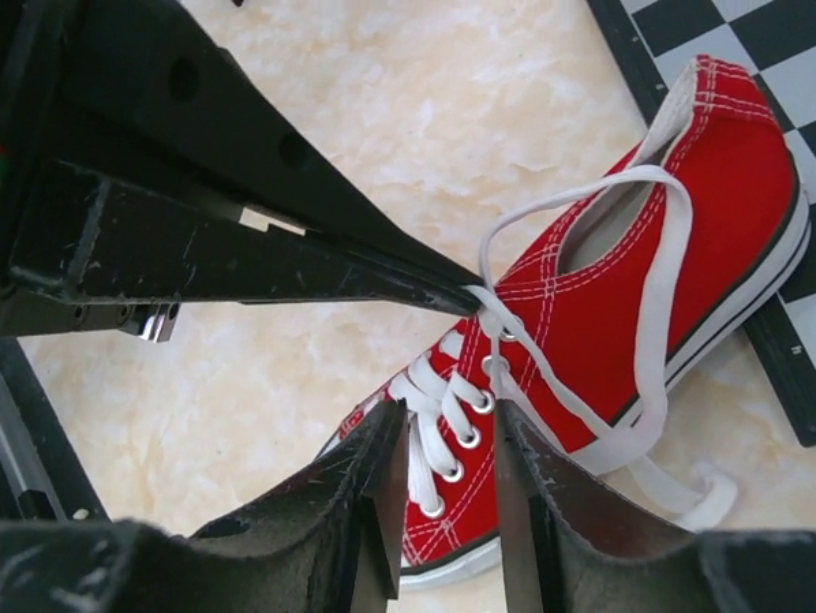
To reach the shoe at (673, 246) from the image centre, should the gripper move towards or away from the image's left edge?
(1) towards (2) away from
2
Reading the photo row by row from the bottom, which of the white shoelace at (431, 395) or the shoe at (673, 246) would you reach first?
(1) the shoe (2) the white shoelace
2
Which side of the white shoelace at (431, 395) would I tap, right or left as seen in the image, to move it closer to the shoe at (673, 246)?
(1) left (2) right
1
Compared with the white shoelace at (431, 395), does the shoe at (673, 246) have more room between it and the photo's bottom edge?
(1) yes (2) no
1
